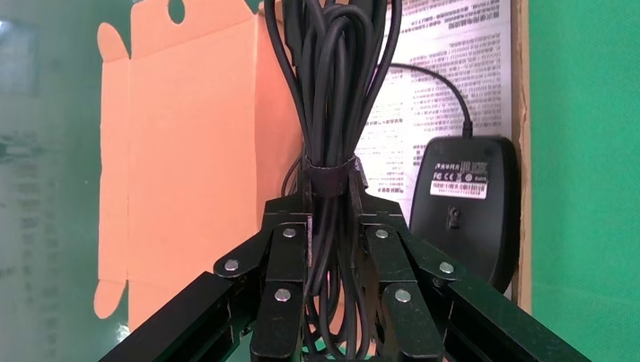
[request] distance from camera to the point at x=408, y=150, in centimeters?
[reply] 25.8 centimeters
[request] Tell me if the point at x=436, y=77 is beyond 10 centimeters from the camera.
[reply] yes
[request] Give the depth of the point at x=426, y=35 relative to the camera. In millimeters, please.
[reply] 250 millimeters
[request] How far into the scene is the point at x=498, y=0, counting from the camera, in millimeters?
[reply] 225 millimeters
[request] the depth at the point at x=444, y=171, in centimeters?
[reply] 21.9 centimeters
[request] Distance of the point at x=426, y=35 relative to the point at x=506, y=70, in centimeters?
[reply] 5.5 centimeters
